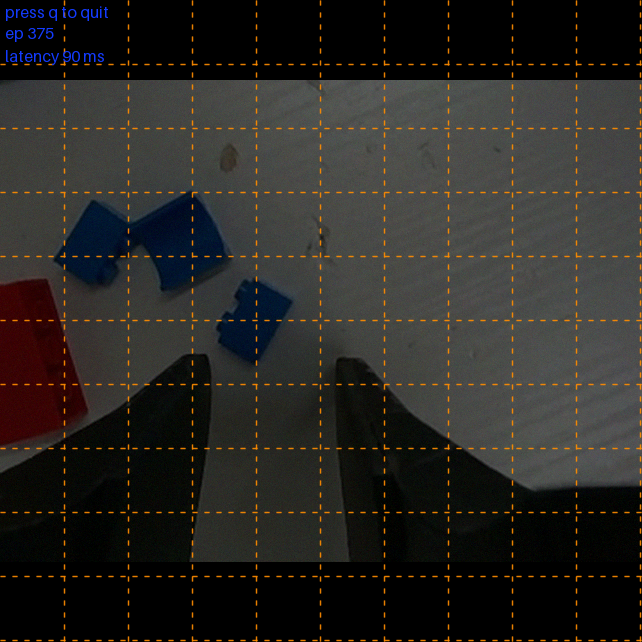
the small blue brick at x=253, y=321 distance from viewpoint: 0.15 metres
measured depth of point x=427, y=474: 0.08 metres
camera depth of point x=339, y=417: 0.15 metres
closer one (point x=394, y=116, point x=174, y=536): Point x=174, y=536
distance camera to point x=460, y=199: 0.15 metres
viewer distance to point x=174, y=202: 0.14 metres
